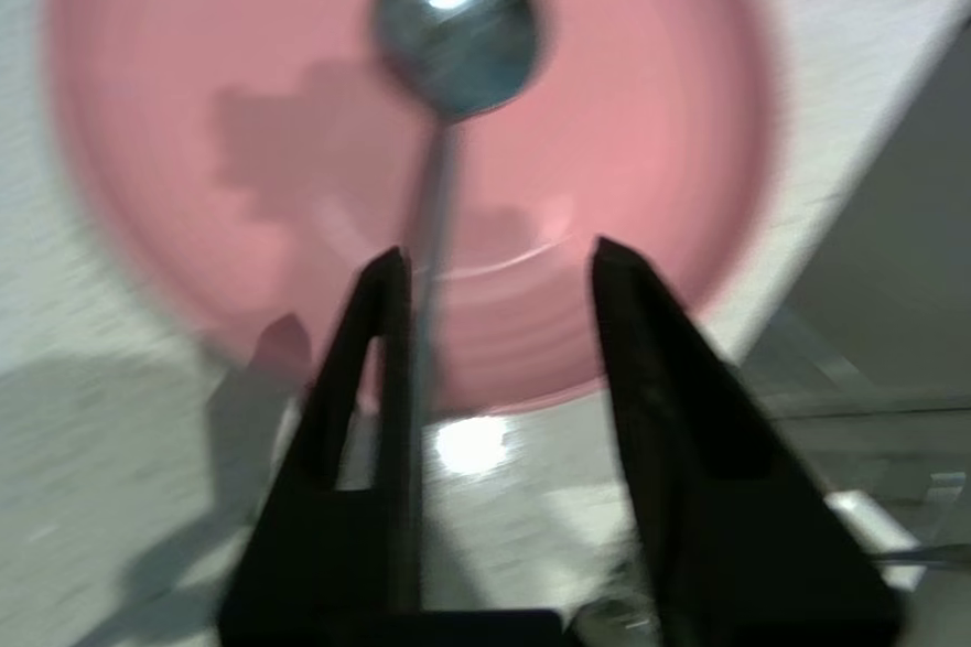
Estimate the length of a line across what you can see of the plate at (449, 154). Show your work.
Actual span ~ 19.0 cm
Endpoints: (66, 154), (767, 154)
Apparent span = 767 - 66 = 701 px
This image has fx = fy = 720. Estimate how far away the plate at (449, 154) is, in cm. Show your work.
Depth = focal length * actual span / apparent span = 720 * 19.0 / 701 = 19.5 cm
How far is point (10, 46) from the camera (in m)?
0.191
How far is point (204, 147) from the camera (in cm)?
19.2
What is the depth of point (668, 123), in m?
0.214
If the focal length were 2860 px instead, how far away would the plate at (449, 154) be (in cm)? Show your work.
Depth = focal length * actual span / apparent span = 2860 * 19.0 / 701 = 77.5 cm
